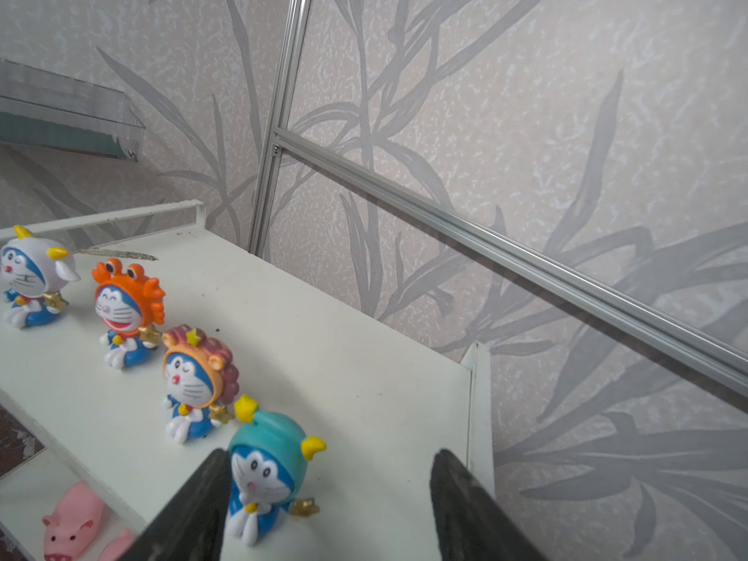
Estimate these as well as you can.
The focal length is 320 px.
Do you need to move left to be aligned with the white-capped cartoon figurine at pixel (x=37, y=265)?
(1) Yes
(2) No
(1)
Along the approach direction, how far is the white-capped cartoon figurine at pixel (x=37, y=265) past the fingertips?
(1) 4.0cm
(2) 16.4cm
(3) 8.1cm
(4) 33.2cm
(3)
